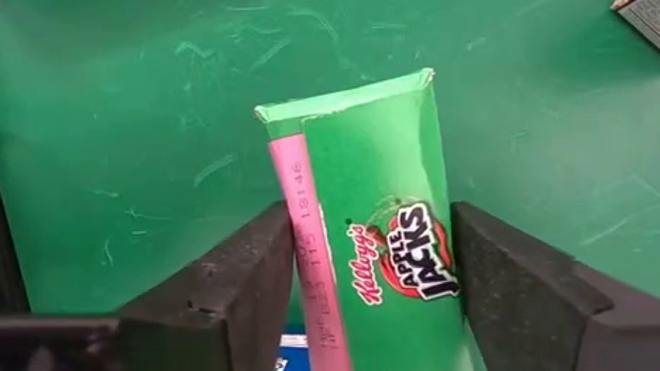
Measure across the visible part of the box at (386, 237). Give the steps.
Physical span ≈ 3.2 cm
Endpoints: (296, 250), (450, 229)
Span in the image = √((450 - 296)² + (250 - 229)²) = 155 px
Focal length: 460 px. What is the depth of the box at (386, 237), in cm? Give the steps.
Distance = focal length × physical span / span in the image = 460 × 3.2 / 155 = 9.5 cm
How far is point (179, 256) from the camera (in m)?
0.223
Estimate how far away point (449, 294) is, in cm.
9.3
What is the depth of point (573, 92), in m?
0.207
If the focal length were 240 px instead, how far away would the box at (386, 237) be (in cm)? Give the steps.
Distance = focal length × physical span / span in the image = 240 × 3.2 / 155 = 5.0 cm
